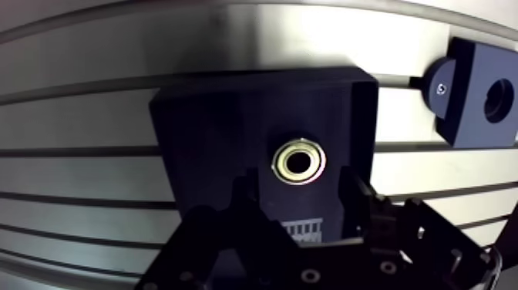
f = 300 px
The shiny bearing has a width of 3.4 cm.
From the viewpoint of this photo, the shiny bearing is 18.7 cm away.
